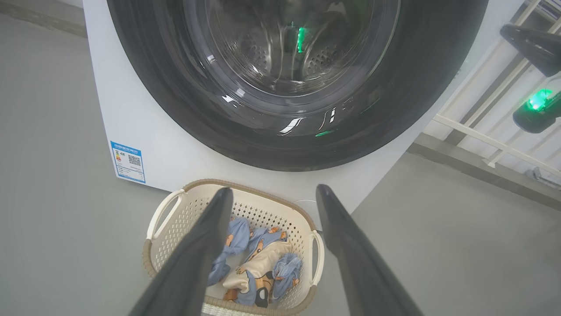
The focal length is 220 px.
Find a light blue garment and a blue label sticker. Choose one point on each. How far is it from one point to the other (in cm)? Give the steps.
Light blue garment: pixel (289, 264), depth ≈ 41.6 cm
Blue label sticker: pixel (127, 156), depth ≈ 48.4 cm
Difference in the image plane ≈ 42.5 cm
Depth difference = 48.4 - 41.6 = 6.8 cm
Distance = √(difference in the image plane² + depth difference²) = √(42.5² + 6.8²) = 43.0 cm
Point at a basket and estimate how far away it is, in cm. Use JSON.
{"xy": [269, 212], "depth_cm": 51.4}
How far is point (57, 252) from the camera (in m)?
0.40
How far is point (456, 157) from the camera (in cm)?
136.9
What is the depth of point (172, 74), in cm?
33.9
